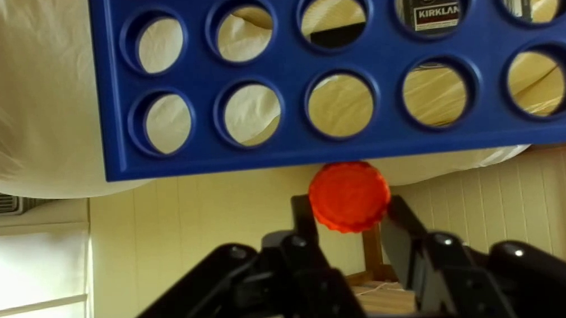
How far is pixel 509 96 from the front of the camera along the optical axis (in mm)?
144

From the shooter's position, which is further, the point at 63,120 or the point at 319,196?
the point at 63,120

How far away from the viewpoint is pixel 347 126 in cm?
133.9

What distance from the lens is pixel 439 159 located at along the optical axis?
145.2 cm

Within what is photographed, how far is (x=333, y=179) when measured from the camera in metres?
0.16

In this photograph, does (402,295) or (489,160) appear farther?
(402,295)

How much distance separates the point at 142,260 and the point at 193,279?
4.510 feet

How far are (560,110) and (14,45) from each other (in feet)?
1.42

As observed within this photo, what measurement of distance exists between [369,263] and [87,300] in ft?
4.45

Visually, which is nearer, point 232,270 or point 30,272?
point 232,270

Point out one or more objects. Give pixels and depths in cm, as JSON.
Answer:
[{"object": "orange-red chip", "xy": [349, 194], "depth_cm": 15.7}]

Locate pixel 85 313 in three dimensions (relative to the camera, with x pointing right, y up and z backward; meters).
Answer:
(-0.598, -0.470, -1.223)

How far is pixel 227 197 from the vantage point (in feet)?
5.28

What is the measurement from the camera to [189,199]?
151.4 cm

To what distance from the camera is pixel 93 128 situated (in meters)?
0.46

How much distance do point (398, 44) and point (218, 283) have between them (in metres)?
0.10

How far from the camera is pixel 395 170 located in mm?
1586

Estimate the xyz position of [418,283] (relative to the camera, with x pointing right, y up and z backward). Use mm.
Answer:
(43, -39, -129)
